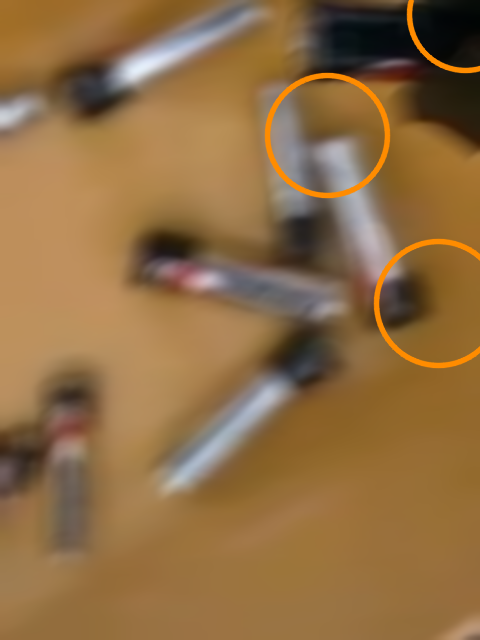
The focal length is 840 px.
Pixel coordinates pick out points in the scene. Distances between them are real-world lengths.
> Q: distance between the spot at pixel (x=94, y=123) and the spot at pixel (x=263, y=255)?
around 5.1 centimeters
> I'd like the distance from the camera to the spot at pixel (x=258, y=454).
around 22.1 centimeters
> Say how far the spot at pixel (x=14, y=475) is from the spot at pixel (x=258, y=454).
around 5.8 centimeters
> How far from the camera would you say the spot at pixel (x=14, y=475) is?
around 21.7 centimeters
